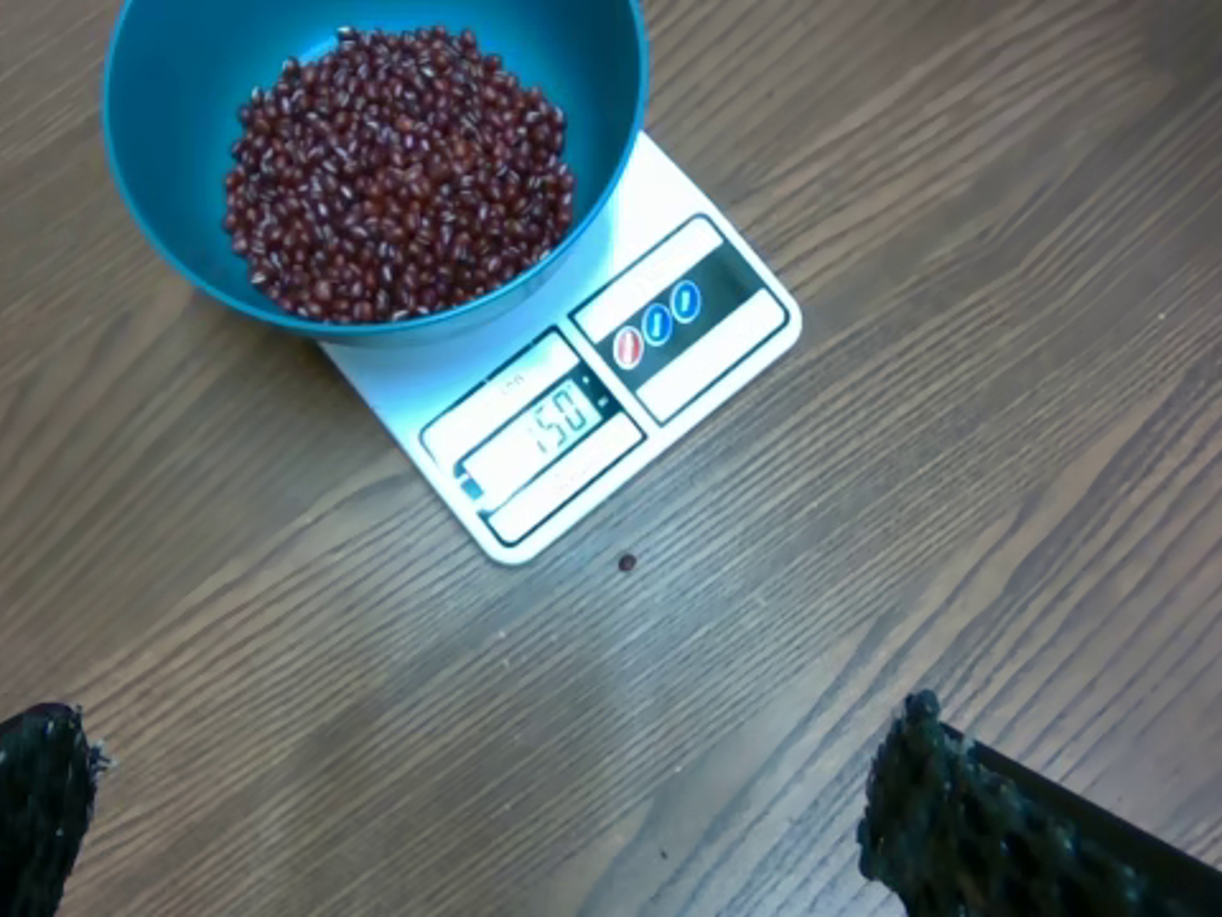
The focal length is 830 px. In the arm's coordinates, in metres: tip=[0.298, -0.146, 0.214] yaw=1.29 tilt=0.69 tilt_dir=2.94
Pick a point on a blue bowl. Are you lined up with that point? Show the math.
Blue bowl: at (199, 49)
Spot straight below the gripper: (528, 684)
Gap right in the image ≈ -0.114 m
Gap up in the image ≈ 0.216 m
Image right, in the arm's axes = (cos(yaw), sin(yaw)) = (cos(1.29), sin(1.29)) = (0.277, 0.961)
Image up, in the arm's axes = (-sin(yaw), cos(yaw)) = (-0.961, 0.277)
Move = gap right * image right + gap up * image up = -0.114 * (0.277, 0.961) + 0.216 * (-0.961, 0.277) = (-0.239, -0.050) m
Goal = tip + move = (0.298, -0.146) + (-0.239, -0.050) = (0.059, -0.196) m
Distance to move = sqrt((-0.239)^2 + (-0.050)^2) = 0.244 m
Lined up (within 0.02 m)? 0.244 >= 0.02, so no
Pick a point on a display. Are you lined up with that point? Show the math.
Display: at (556, 421)
Spot straight below the gripper: (528, 684)
Gap right in the image ≈ 0.011 m
Gap up in the image ≈ 0.096 m
Image right, in the arm's axes = (cos(yaw), sin(yaw)) = (cos(1.29), sin(1.29)) = (0.277, 0.961)
Image up, in the arm's axes = (-sin(yaw), cos(yaw)) = (-0.961, 0.277)
Move = gap right * image right + gap up * image up = 0.011 * (0.277, 0.961) + 0.096 * (-0.961, 0.277) = (-0.089, 0.037) m
Goal = tip + move = (0.298, -0.146) + (-0.089, 0.037) = (0.209, -0.109) m
Distance to move = sqrt((-0.089)^2 + 0.037^2) = 0.096 m
Lined up (within 0.02 m)? 0.096 >= 0.02, so no
